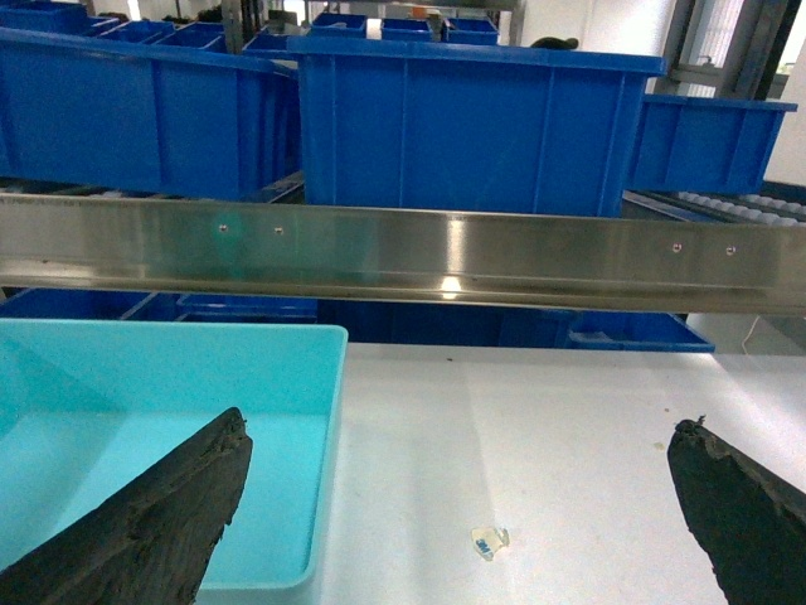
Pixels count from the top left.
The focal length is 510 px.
Operator: how much sideways and how much vertical for the gripper to target the small scrap @ 488,541
Robot: 44 mm to the right and 271 mm down should do it.
Operator: What distance along the pointing axis separates the jaws from the small scrap @ 488,541?
Robot: Roughly 166 mm ahead of the tips.
